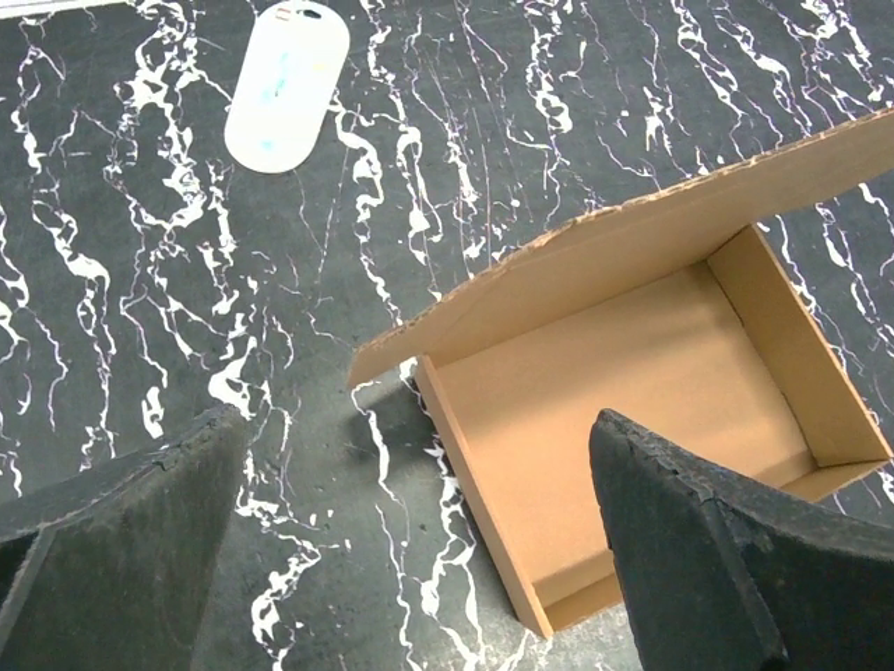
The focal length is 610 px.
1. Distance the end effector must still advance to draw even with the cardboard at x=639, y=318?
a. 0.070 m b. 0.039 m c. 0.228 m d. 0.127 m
c
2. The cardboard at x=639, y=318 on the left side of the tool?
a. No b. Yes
a
